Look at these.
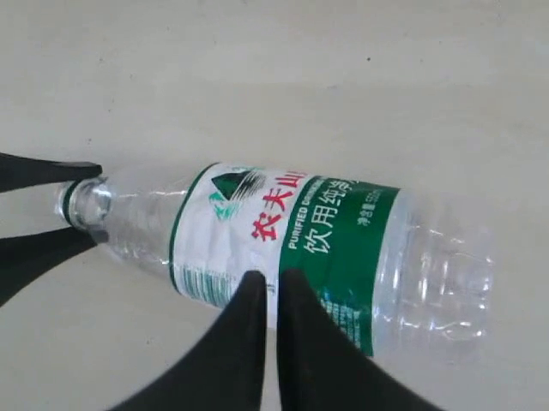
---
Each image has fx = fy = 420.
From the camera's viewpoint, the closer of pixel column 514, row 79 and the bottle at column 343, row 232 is the bottle at column 343, row 232.
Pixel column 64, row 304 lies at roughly eleven inches from the camera.
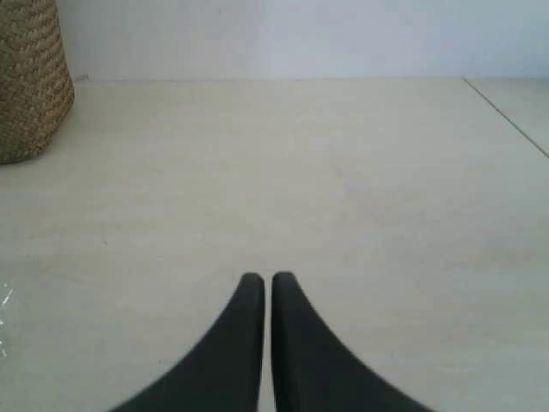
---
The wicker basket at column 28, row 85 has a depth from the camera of seventeen inches.
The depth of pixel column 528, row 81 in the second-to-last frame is eight inches.
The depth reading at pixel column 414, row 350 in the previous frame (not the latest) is eight inches.
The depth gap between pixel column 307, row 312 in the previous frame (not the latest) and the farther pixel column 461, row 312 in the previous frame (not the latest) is four inches.
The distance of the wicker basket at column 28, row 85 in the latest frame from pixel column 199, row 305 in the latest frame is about twelve inches.
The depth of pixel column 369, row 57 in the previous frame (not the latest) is nine inches.
